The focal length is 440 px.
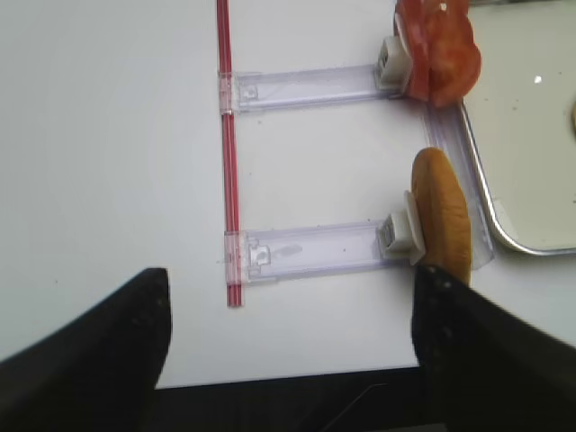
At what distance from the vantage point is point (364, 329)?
0.30 meters

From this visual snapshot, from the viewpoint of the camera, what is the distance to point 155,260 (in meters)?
0.33

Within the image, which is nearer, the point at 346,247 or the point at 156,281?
the point at 156,281

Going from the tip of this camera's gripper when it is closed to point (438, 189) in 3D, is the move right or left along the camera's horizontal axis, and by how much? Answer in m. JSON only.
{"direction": "right", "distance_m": 0.081}

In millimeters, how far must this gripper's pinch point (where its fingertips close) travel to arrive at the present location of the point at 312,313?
197

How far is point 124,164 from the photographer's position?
355 millimetres

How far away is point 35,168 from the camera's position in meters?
0.35

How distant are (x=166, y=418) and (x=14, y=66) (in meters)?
0.32

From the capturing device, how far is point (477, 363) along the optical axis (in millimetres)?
85

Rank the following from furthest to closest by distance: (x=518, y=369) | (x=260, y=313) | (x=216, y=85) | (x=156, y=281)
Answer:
1. (x=216, y=85)
2. (x=260, y=313)
3. (x=156, y=281)
4. (x=518, y=369)

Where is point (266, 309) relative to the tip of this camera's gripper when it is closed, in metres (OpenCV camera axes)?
(-0.017, 0.052, 0.190)

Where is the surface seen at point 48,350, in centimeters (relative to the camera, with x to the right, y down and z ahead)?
(-4.2, 2.7, 7.7)

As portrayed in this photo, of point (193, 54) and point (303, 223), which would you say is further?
point (193, 54)

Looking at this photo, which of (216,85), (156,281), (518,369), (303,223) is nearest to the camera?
(518,369)

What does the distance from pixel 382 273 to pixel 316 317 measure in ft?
0.19

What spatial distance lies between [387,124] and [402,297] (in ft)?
0.46

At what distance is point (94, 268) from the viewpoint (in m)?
0.33

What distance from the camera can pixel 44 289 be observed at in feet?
1.05

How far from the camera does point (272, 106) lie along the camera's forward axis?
370mm

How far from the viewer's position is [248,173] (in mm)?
349

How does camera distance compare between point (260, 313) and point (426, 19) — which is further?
point (426, 19)

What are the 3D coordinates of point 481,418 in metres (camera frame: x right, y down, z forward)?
(0.036, 0.042, 0.083)

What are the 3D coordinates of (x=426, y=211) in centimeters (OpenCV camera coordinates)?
(8.2, 1.0, 26.5)

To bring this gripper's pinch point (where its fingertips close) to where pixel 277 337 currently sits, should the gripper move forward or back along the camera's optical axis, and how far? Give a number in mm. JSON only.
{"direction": "forward", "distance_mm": 183}

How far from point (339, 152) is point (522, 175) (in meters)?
0.14

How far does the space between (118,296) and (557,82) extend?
39.5 centimetres

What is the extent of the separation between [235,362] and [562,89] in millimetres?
337
